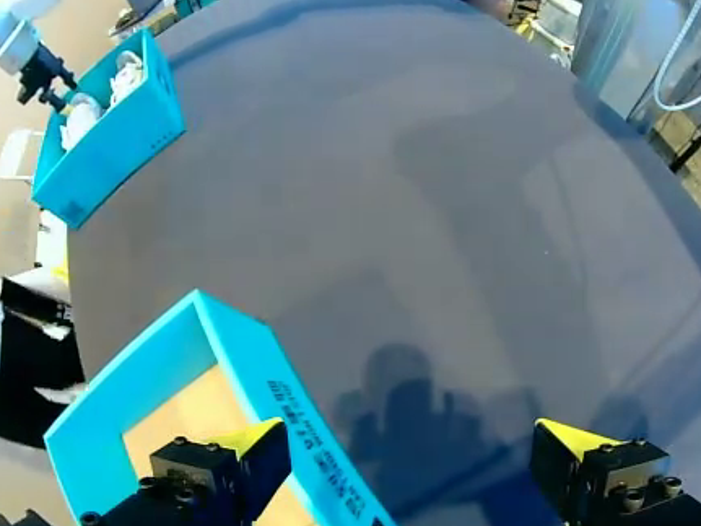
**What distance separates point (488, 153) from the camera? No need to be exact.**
42 centimetres

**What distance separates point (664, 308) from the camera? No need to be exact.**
30 centimetres

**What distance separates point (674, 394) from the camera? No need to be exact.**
26 centimetres

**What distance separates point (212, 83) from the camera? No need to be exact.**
59 centimetres

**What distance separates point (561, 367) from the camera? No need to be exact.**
31 centimetres

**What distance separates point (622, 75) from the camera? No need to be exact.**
57 centimetres

